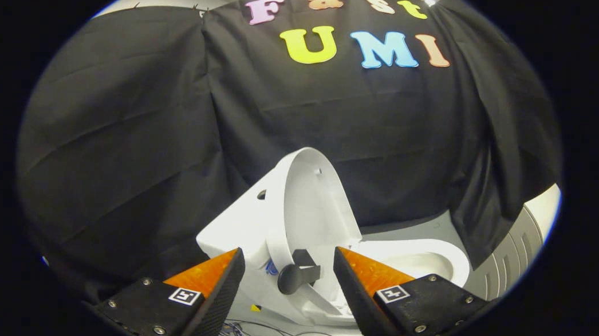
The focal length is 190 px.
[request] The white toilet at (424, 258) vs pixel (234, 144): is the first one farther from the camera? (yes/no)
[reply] no
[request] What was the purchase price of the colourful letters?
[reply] The photo does not show what the letters cost, so their price cannot be determined.
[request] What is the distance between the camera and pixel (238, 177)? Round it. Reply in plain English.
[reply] It's 116 cm away.
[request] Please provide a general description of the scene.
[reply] A fisheye view shows a white toilet-shaped object in front of a dark cloth backdrop, on which colourful letters are displayed. Two gripper fingers with orange parts and black-and-white markers extend in from the lower edge of the view. Some cables are visible near the base of the white object.
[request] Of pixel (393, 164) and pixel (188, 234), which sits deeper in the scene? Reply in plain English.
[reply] Pixel (393, 164) is further away.
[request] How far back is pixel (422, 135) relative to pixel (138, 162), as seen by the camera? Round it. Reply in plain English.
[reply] That's about 35 cm.
